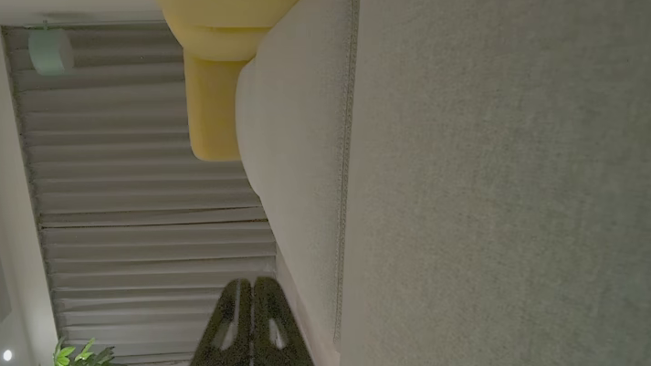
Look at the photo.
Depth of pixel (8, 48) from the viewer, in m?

3.193 metres

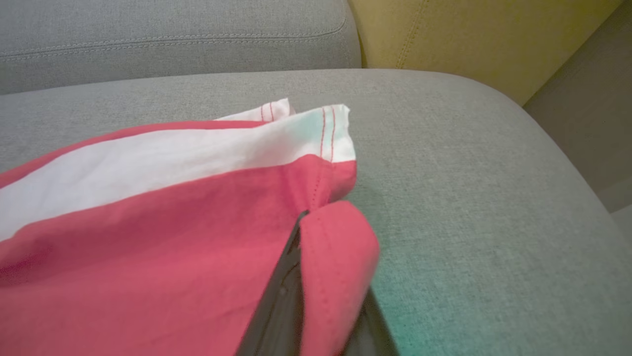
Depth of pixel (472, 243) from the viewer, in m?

0.141 metres

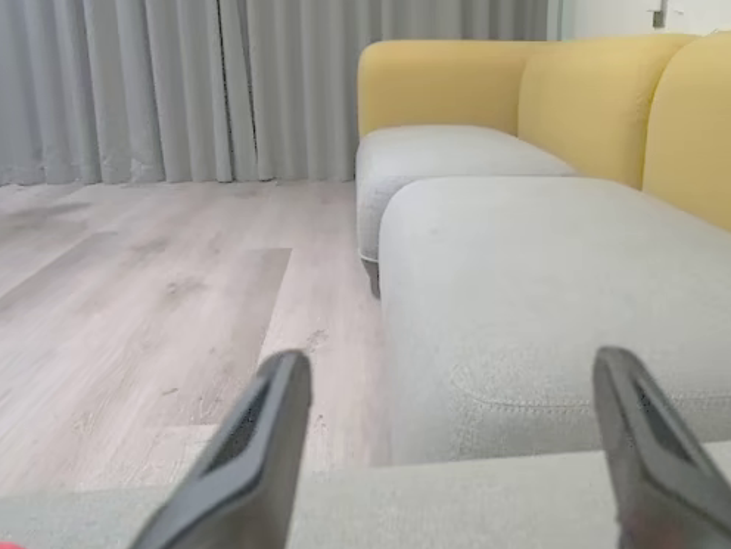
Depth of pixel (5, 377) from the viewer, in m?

1.505 metres

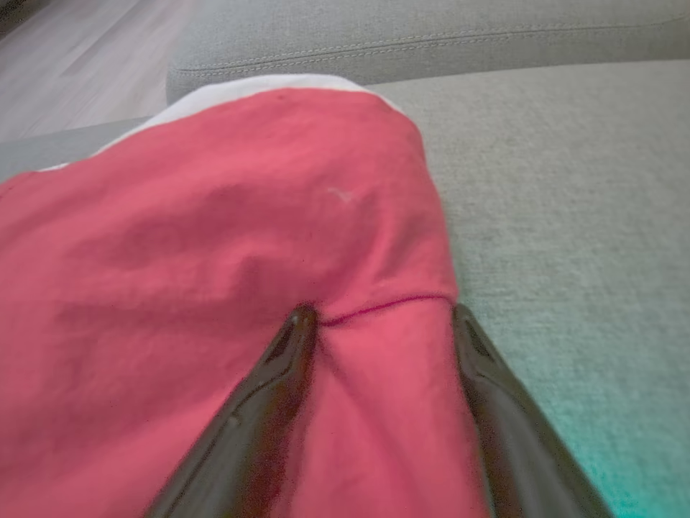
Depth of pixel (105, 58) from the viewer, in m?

1.401 metres

